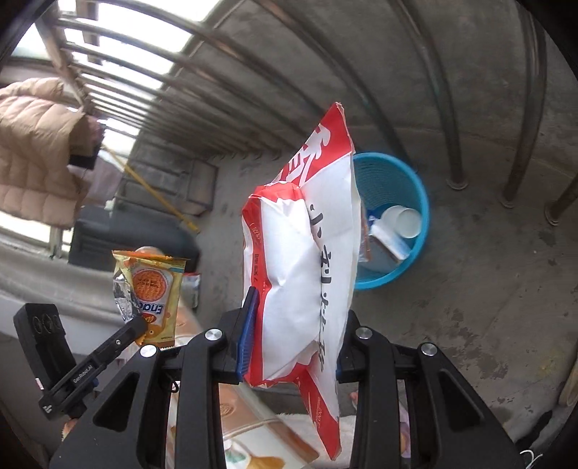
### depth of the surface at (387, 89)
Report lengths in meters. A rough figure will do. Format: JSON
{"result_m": 0.41}

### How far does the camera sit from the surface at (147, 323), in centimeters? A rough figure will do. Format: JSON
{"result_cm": 18}

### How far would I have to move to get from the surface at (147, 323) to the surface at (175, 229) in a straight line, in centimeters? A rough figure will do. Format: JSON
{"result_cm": 124}

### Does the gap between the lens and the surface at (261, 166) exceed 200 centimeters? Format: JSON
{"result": false}

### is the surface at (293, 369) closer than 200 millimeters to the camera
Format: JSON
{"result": true}

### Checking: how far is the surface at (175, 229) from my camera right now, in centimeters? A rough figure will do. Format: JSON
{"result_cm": 128}

